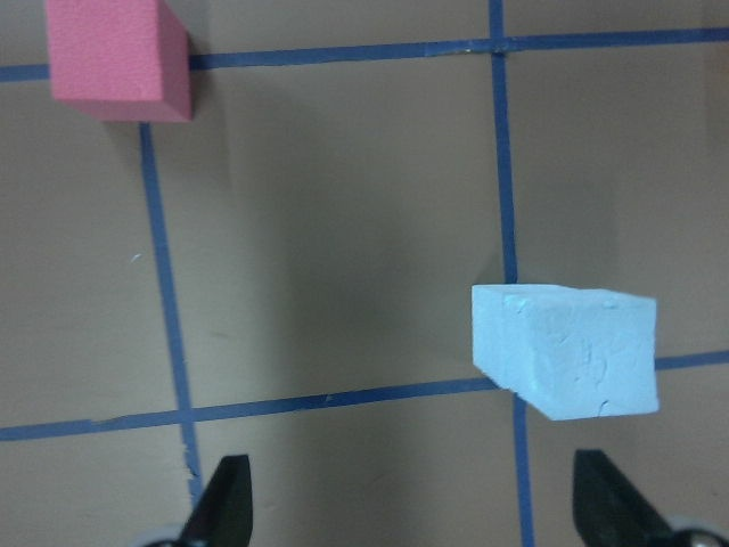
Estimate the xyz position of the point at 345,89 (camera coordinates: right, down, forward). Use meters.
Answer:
(-0.015, -0.126, 0.358)

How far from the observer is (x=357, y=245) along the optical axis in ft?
1.213

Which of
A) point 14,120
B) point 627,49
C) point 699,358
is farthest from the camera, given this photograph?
point 699,358

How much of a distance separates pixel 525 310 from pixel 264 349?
0.182m

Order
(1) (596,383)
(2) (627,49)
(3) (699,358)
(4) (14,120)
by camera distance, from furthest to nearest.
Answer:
(3) (699,358)
(2) (627,49)
(4) (14,120)
(1) (596,383)

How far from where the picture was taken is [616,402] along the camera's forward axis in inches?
10.75

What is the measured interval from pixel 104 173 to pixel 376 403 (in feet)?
0.800

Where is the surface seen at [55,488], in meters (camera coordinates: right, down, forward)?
(-0.219, 0.149, 0.368)

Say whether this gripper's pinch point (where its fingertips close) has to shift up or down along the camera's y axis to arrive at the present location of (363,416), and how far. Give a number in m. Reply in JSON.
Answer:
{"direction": "down", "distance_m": 0.044}

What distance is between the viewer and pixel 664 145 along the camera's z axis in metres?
0.380

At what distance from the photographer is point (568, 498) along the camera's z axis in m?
0.400

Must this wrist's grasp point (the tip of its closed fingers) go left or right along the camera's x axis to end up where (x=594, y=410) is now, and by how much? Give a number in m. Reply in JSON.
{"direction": "right", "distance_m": 0.104}

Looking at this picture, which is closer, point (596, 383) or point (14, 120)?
point (596, 383)

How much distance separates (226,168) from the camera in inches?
14.06

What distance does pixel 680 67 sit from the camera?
1.233 ft

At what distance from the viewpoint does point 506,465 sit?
0.393m

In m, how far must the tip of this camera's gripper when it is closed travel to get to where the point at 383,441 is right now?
0.232

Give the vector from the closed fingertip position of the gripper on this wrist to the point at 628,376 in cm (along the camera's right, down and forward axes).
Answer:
(12.2, -0.5, 11.2)

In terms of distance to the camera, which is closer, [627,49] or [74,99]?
[74,99]

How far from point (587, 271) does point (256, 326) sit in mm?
241

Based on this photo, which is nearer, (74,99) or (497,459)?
(74,99)

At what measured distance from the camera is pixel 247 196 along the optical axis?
360 millimetres

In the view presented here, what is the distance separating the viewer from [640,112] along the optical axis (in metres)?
0.377

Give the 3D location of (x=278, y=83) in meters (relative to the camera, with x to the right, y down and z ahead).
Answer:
(-0.060, -0.129, 0.354)

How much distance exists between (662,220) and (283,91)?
28.6cm

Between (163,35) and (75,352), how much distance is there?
216 mm

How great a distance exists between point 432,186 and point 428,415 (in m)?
0.165
